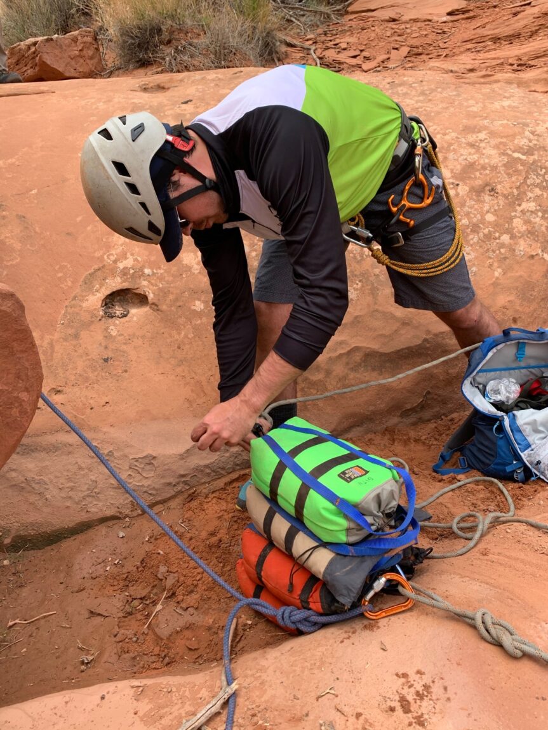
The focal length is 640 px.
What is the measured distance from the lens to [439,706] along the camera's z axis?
4.69ft

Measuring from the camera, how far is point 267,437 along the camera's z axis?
80.0 inches

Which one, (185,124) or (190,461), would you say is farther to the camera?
(185,124)

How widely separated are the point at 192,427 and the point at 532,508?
1373 mm

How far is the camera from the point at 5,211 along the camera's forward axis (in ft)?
9.86

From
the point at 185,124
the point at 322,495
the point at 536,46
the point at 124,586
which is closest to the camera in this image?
the point at 322,495

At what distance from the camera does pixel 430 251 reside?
7.74ft

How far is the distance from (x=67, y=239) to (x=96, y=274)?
23 centimetres

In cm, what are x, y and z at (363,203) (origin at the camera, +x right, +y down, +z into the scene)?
(30, -55, 218)

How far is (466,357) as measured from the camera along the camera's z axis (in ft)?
10.2

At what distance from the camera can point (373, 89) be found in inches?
88.4

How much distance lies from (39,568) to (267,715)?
4.27ft

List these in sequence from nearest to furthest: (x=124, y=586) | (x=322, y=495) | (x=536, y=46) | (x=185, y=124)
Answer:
(x=322, y=495) → (x=124, y=586) → (x=185, y=124) → (x=536, y=46)

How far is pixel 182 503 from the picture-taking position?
106 inches

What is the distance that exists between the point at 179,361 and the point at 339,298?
1228 millimetres

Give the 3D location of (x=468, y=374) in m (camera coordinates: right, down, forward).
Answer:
(0.80, 0.04, 2.66)

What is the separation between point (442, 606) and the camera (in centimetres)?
166

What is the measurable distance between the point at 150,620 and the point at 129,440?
2.46ft

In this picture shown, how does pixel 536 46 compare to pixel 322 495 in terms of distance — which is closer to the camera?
pixel 322 495

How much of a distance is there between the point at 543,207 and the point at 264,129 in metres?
2.19

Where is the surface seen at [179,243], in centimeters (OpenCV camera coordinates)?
(-30, -38, 202)

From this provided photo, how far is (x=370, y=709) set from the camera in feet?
4.80
